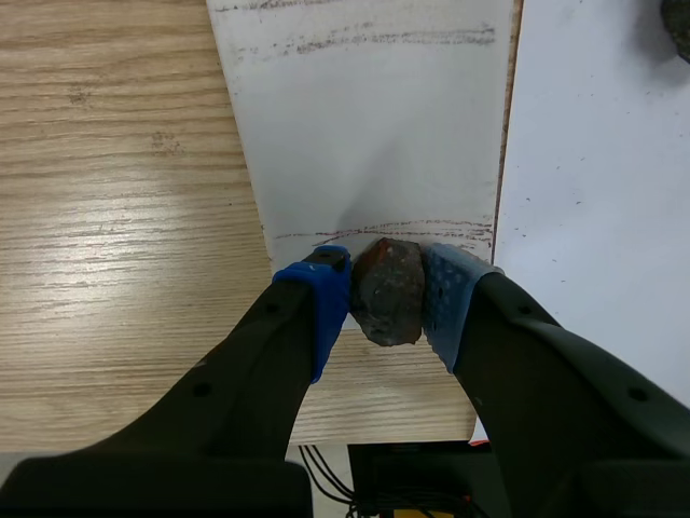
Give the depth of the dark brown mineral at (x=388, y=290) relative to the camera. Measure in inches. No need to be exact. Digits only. 5
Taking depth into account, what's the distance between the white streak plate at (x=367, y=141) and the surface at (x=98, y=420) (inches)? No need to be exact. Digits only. 7
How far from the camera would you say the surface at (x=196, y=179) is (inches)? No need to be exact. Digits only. 5
